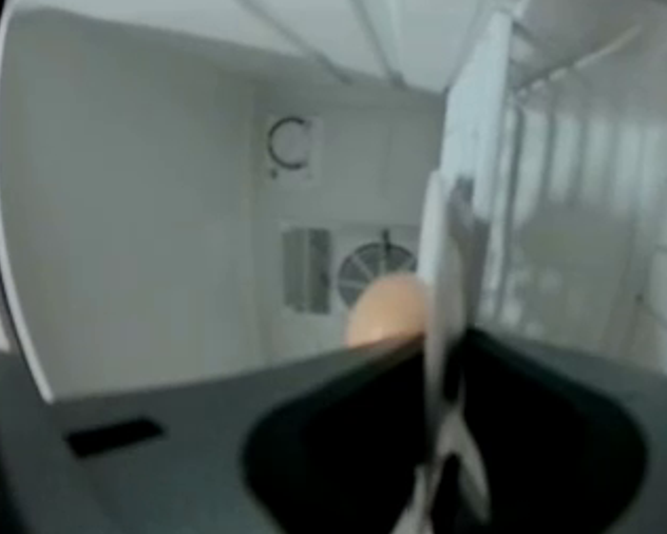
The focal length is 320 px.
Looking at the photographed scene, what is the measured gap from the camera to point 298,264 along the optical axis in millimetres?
320

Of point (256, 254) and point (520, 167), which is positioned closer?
point (520, 167)

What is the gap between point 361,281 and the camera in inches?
11.68

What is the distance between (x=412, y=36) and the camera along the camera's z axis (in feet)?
0.342

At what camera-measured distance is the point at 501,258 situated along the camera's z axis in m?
0.269

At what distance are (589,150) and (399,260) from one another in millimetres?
203

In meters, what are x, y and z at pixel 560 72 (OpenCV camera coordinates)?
(0.105, -0.091, 0.105)

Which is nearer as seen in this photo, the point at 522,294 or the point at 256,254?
the point at 522,294

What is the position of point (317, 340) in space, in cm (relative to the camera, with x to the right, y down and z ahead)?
(-1.8, 7.6, 34.9)

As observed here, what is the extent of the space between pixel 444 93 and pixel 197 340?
0.271 meters

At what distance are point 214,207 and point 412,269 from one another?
17.2 cm

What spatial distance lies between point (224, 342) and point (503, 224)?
0.893ft

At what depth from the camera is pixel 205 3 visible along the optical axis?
95mm

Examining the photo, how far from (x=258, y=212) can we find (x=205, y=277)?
0.260 feet

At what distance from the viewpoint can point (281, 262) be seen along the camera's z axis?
324mm

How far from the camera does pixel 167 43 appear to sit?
143 millimetres

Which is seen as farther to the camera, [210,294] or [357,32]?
[210,294]

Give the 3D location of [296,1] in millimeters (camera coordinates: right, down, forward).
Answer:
(-19, -87, 87)

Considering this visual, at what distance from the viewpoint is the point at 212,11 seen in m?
0.102

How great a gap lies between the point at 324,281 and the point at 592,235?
10.39 inches

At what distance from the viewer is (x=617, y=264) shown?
0.765 ft
